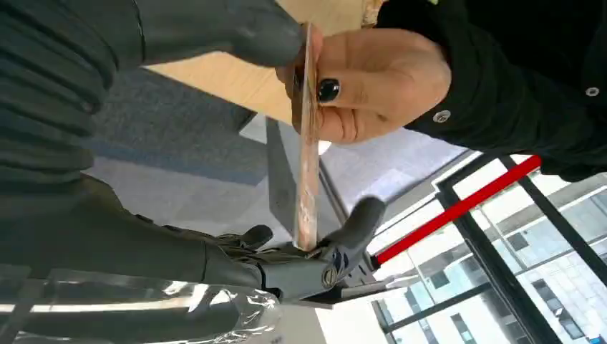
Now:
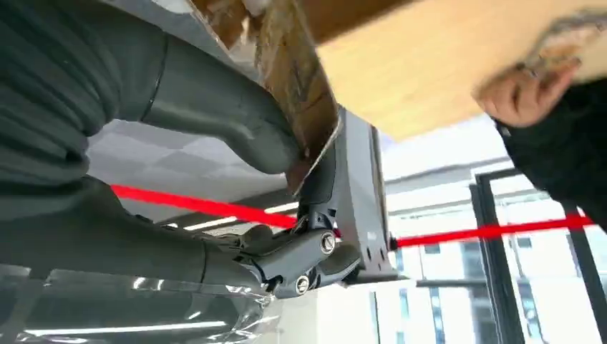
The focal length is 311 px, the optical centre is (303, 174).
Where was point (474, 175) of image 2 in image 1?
[435, 184]
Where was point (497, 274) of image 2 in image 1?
[497, 270]
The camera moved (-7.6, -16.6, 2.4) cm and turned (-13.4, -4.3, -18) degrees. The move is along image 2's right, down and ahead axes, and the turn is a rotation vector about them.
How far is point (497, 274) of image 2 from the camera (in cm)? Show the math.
Match in image 1: (497, 270)
Lens distortion: small
With the camera's turn undone = (497, 270) rotated by (13.4, 4.3, 18) degrees = (489, 255)
Parallax in y = 255 - 274 = -19 px
Pixels from centre = 255 - 174 = 81 px
Depth = (focal length * move down - pixels from centre * move ahead) / parallax = (311 * (-16.6) - 81 * 2.4) / (-19) = (-5162.6 - 194.4) / (-19) = -5357 / (-19) = 281.9 cm
